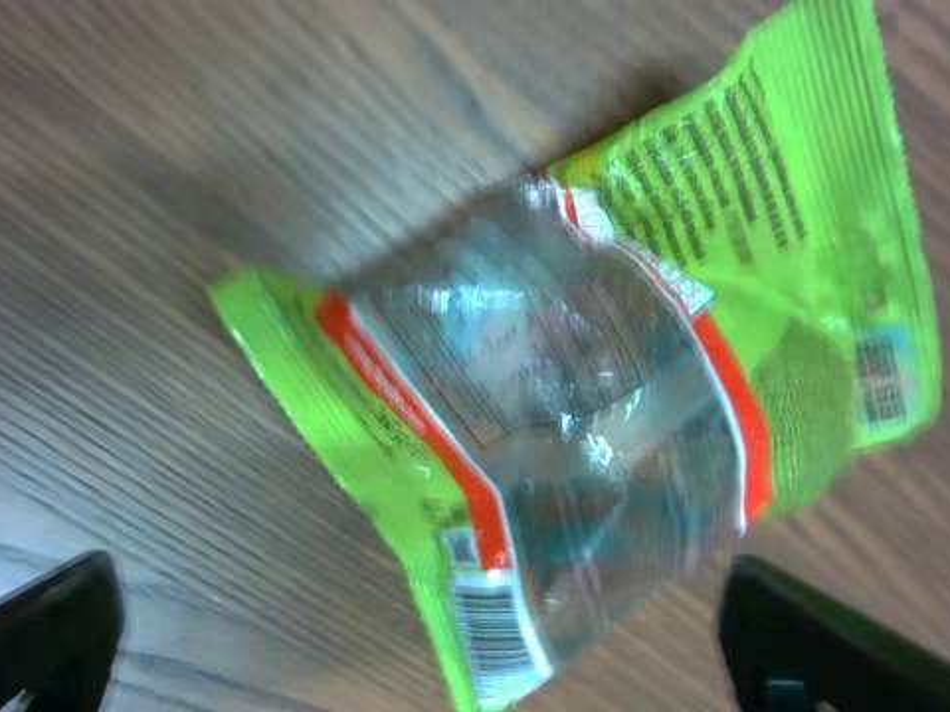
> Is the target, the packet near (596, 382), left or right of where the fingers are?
right
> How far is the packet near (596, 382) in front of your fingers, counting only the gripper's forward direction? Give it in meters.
around 0.074 m
